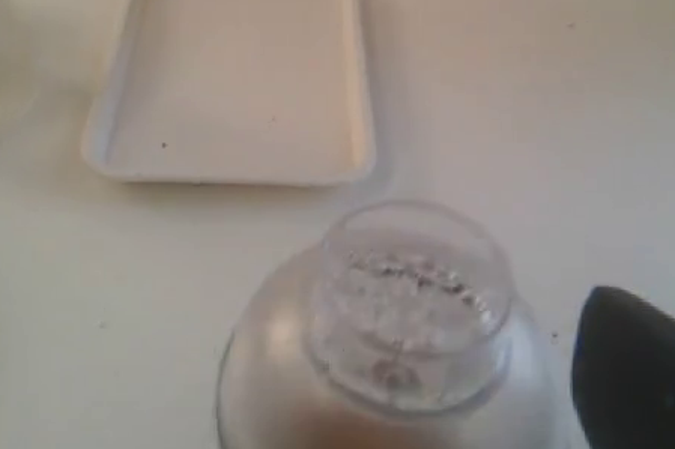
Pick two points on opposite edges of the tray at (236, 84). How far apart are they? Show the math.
Physical size ~ 17.8 cm
Opposite edges: (110, 71), (366, 78)
Apparent size = sqrt((366 - 110)**2 + (78 - 71)**2) = 256 px
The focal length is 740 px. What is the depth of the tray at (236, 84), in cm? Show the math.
Distance from the camera = focal length * physical size / apparent size = 740 * 17.8 / 256 = 51.5 cm
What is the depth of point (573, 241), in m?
0.422
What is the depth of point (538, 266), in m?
0.409
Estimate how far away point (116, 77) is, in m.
0.515
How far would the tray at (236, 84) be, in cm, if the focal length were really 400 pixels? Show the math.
Distance from the camera = focal length * physical size / apparent size = 400 * 17.8 / 256 = 27.8 cm
